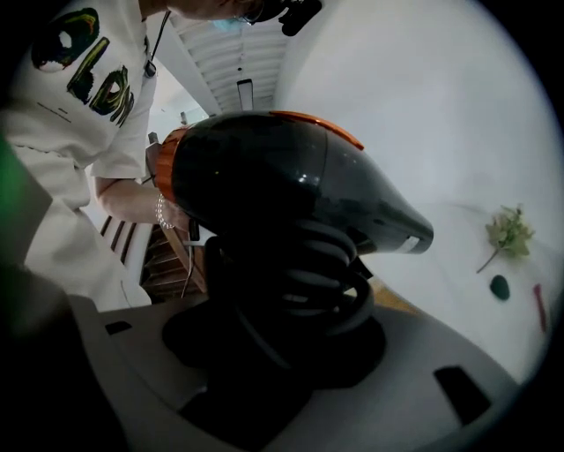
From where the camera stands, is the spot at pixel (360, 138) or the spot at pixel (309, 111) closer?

spot at pixel (360, 138)

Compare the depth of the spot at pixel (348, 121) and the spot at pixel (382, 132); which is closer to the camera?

spot at pixel (382, 132)

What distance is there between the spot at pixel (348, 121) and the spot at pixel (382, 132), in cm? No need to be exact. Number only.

37

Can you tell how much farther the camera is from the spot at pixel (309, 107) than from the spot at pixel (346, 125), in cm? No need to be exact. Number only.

41

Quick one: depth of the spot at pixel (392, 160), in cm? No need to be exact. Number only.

62

